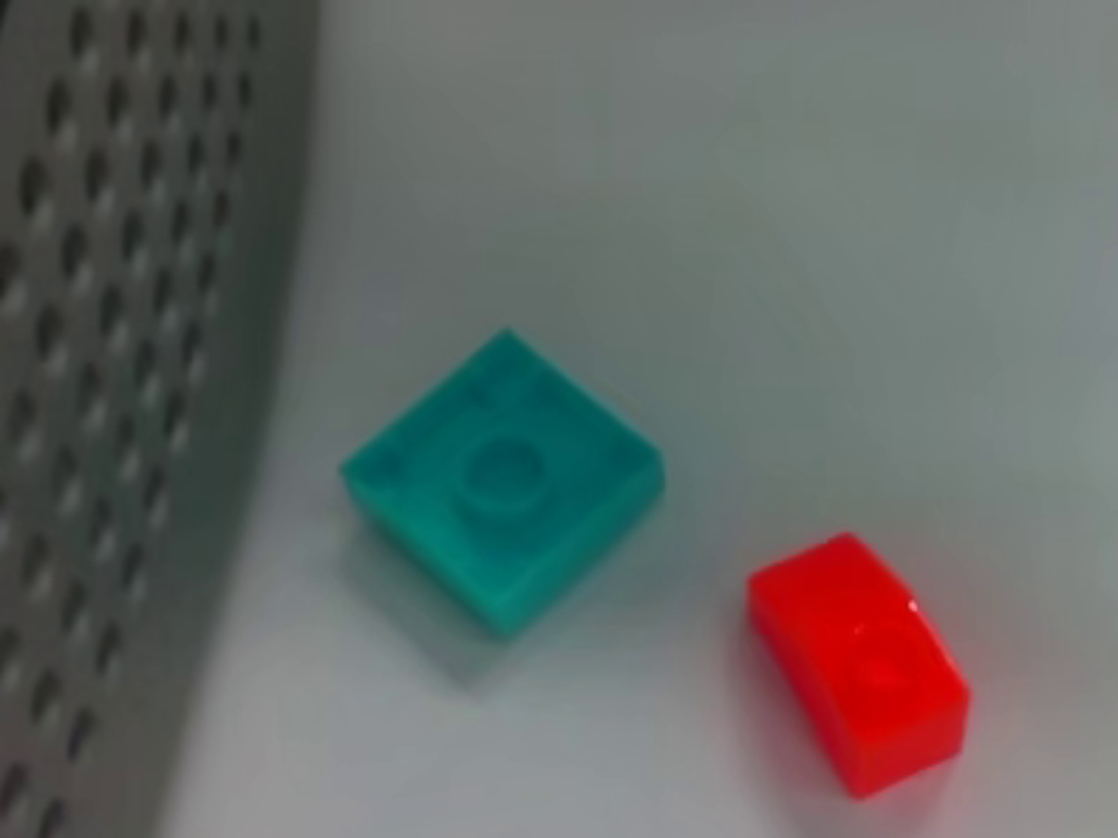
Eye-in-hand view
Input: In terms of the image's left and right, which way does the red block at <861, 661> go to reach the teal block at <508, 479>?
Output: Left
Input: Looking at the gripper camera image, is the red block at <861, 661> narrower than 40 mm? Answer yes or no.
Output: Yes
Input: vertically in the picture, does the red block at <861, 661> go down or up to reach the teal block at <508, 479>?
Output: Up
